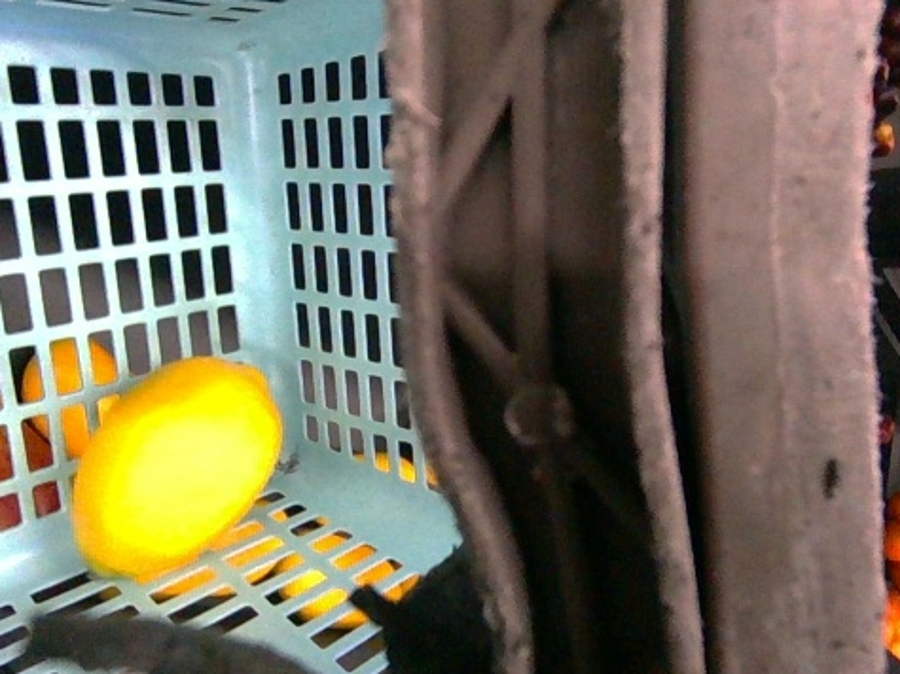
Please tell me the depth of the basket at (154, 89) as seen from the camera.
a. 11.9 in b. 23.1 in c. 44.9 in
a
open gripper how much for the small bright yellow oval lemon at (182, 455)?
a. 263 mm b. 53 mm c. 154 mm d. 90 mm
d
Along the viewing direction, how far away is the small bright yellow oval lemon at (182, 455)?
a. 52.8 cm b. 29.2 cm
b
